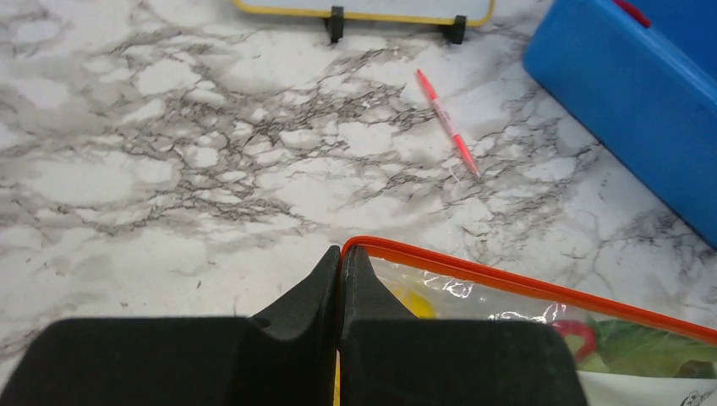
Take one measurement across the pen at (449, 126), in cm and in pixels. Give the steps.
Real span ≈ 14.0 cm
Edges: (417, 70), (478, 176)
Apparent span = √((478 - 417)² + (176 - 70)²) = 122 px
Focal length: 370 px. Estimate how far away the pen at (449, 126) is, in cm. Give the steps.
Distance from the camera = focal length · real span / apparent span = 370 · 14.0 / 122 = 42.5 cm
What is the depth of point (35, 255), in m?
0.281
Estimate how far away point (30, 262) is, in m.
0.279
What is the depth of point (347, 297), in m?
0.093
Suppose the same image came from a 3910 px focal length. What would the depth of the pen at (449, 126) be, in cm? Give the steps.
Distance from the camera = focal length · real span / apparent span = 3910 · 14.0 / 122 = 448.7 cm
